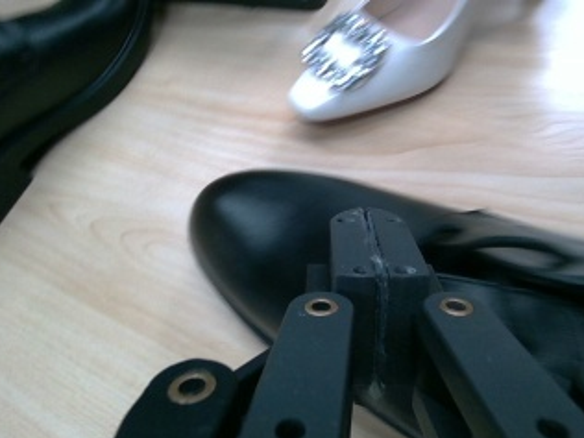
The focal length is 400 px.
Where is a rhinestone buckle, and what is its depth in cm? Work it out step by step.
Location: (344, 52)
Edges: (321, 78), (375, 25)
Apparent span = √((375 - 321)² + (78 - 25)²) = 76 px
Actual span ≈ 4.5 cm
Distance = focal length × actual span / apparent span = 400 × 4.5 / 76 = 23.7 cm
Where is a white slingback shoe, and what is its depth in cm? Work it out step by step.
Location: (383, 52)
Edges: (300, 75), (470, 24)
Apparent span = √((470 - 300)² + (75 - 24)²) = 177 px
Actual span ≈ 11.3 cm
Distance = focal length × actual span / apparent span = 400 × 11.3 / 177 = 25.5 cm
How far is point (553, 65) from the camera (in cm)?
25.7
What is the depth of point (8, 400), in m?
0.22
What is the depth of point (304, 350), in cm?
6.3
